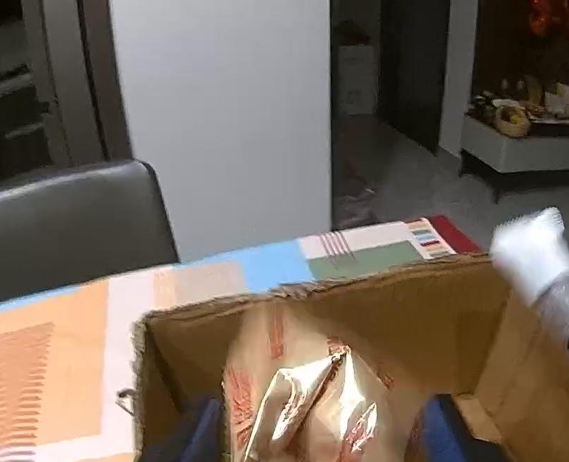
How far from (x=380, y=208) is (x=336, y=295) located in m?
1.93

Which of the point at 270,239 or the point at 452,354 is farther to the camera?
the point at 270,239

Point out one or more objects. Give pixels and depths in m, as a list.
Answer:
- open cardboard box (397, 300): 0.235 m

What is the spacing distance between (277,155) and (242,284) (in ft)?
2.92

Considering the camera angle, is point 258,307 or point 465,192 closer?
point 258,307

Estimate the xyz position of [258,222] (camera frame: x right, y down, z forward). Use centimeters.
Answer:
(-8.4, -2.9, 141.2)

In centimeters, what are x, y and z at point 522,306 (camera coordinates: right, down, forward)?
(15.2, 4.5, 24.3)

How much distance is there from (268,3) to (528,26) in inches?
69.17

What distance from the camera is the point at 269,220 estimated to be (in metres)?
1.42

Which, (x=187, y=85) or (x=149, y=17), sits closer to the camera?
(x=149, y=17)

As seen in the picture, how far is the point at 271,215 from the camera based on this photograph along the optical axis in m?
1.42

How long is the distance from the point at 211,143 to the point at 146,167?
28.19 inches

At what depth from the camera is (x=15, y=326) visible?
1.417ft

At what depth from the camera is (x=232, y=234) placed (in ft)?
4.63

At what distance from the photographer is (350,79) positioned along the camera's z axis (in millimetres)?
3267

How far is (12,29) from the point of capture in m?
2.63

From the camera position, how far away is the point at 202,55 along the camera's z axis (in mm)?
1102

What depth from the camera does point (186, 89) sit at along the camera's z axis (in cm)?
114.0
